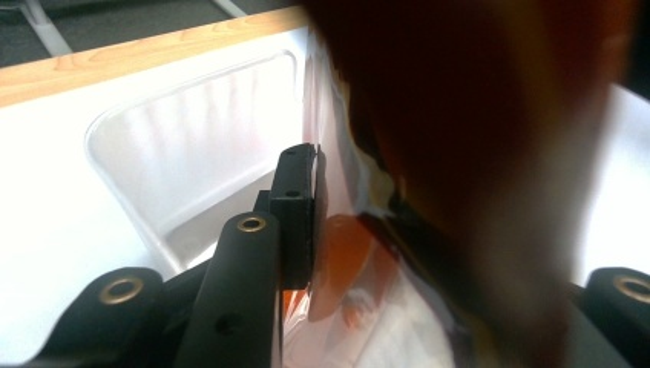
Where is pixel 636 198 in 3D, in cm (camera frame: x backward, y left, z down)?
(-34.3, -32.4, 1.5)

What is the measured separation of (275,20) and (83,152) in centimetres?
29.0

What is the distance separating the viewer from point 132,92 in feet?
0.90

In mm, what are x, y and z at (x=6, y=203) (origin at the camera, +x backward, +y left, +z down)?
(-200, 192, 11)

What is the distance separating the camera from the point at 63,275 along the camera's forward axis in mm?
183

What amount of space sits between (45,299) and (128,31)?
1590 mm

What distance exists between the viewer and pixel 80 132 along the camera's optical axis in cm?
24.0

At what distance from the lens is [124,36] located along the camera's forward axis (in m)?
1.39

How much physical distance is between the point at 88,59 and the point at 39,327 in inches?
9.98

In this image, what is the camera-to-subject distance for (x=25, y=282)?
0.18m

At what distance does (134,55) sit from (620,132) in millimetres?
571

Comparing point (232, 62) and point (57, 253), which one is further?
point (232, 62)

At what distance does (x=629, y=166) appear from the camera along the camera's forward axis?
1.236 ft

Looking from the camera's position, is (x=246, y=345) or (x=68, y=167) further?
(x=68, y=167)

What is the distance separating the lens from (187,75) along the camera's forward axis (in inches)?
11.91

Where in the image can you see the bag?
[477, 154]

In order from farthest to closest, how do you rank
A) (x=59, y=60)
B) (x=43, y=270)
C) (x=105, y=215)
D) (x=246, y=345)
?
(x=59, y=60)
(x=105, y=215)
(x=43, y=270)
(x=246, y=345)

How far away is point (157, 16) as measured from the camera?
5.002 ft
